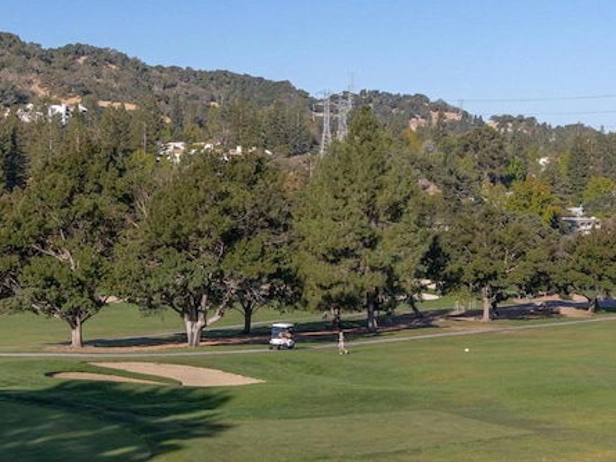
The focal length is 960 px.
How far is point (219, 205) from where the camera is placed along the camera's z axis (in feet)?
229

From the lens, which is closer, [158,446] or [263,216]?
[158,446]

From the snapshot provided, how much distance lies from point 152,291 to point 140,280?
117 cm

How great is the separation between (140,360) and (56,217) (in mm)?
16560

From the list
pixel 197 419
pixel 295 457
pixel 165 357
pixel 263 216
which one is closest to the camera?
pixel 295 457

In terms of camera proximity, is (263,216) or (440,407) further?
(263,216)

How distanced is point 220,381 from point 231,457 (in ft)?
74.5

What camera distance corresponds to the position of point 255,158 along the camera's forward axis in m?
73.8

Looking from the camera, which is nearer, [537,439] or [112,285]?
[537,439]

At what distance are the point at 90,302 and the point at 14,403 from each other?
31035mm

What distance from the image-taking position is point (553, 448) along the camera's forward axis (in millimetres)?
31332

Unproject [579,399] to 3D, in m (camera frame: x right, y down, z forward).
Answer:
(12.59, 7.80, 44.18)

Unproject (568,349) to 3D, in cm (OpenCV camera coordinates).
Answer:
(1885, 857, 6903)

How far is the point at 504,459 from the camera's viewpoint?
29498 millimetres

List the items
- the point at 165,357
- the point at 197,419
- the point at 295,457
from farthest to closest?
1. the point at 165,357
2. the point at 197,419
3. the point at 295,457

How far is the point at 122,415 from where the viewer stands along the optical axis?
36.7m

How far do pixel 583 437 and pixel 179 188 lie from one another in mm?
43414

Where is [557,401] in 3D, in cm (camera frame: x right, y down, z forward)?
(1132, 777, 4329)

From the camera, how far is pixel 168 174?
263ft

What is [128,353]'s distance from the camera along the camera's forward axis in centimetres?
6441

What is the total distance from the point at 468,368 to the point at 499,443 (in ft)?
81.6

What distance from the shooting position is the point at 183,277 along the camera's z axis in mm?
68844

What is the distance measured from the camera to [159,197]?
74.2 m
